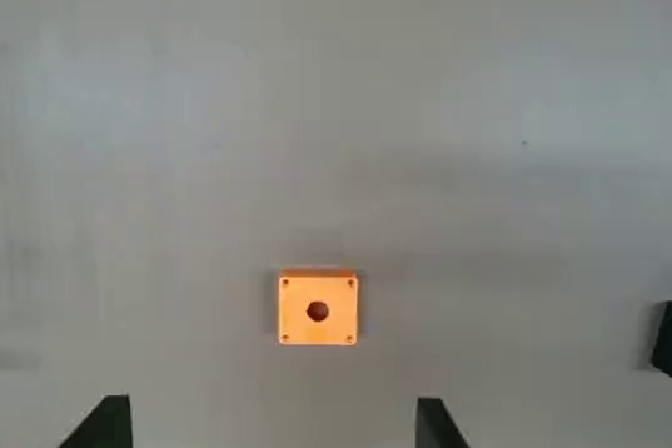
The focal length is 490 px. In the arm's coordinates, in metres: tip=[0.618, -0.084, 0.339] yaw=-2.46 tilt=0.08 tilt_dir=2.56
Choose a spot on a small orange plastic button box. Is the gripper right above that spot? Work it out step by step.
Small orange plastic button box: at (318, 302)
Going straight down, the gripper lands at: (292, 230)
Offset right in the picture ≈ 0.026 m
Offset up in the picture ≈ -0.068 m
Picture right, in the arm's axes = (cos(yaw), sin(yaw)) = (cos(-2.46), sin(-2.46)) = (-0.777, -0.630)
Picture up, in the arm's axes = (-sin(yaw), cos(yaw)) = (0.630, -0.777)
Move = offset right × picture right + offset up × picture up = 0.026 × (-0.777, -0.630) + (-0.068) × (0.630, -0.777) = (-0.063, 0.036) m
Goal = tip + move = (0.618, -0.084) + (-0.063, 0.036) = (0.555, -0.048) m
Distance to move = √((-0.063)² + 0.036²) = 0.073 m
Lined up (within 0.02 m)? 0.073 ≥ 0.02, so no
